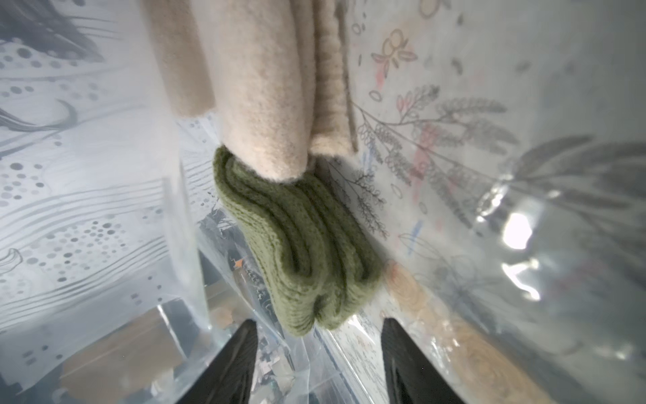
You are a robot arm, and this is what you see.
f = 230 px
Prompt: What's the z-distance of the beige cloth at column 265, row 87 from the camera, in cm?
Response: about 9.3 centimeters

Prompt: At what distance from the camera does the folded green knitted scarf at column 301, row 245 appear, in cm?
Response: about 12.4 centimeters

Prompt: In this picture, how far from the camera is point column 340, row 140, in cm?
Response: about 11.7 centimeters

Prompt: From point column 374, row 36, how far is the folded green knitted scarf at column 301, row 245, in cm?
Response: about 9.4 centimeters

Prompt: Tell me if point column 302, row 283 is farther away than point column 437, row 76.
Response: yep

